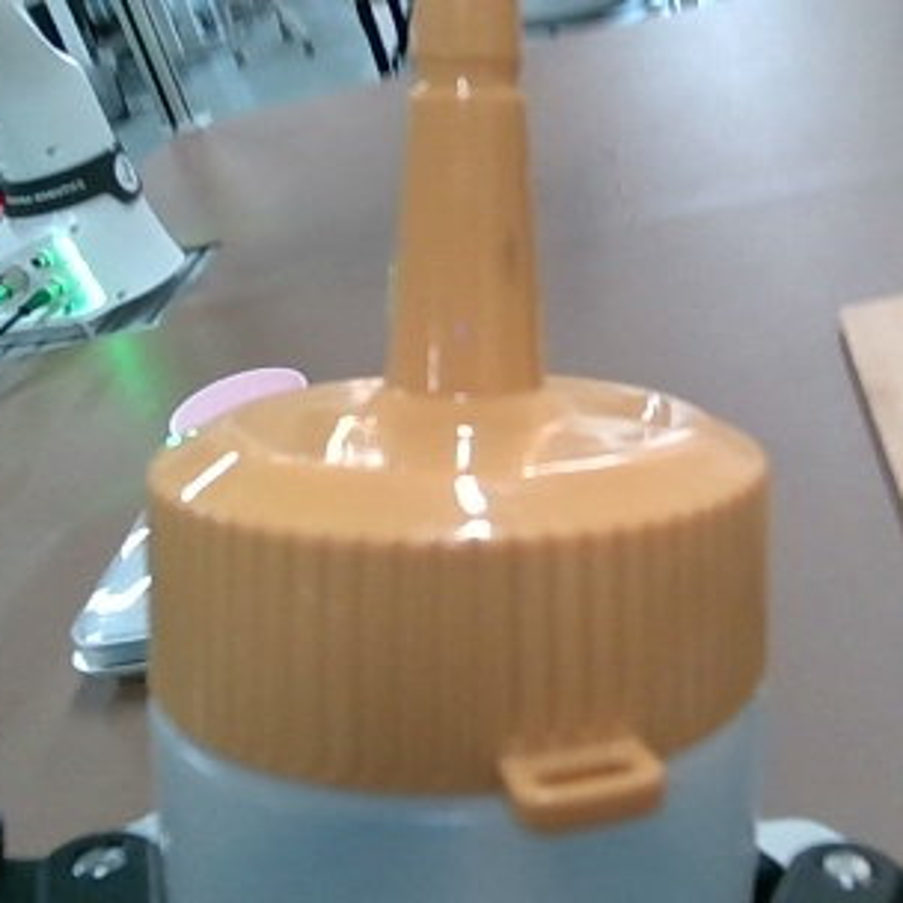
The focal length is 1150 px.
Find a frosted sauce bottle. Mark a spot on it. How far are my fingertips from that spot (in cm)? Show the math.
Where the fingertips would meet: pixel (505, 756), depth ≈ 16.4 cm
Frosted sauce bottle: pixel (458, 586), depth ≈ 7.4 cm
Forward = object depth - fingertip depth = 7.4 - 16.4 = -9.0 cm
Right of the fingertips ≈ 0.3 cm
Down from the fingertips ≈ -4.4 cm
Total distance = sqrt(forward^2 + right^2 + down^2) = sqrt((-9.0)^2 + 0.3^2 + (-4.4)^2) = 10.0 cm
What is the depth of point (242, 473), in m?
0.08
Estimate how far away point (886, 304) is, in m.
0.77
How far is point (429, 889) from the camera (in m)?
0.08
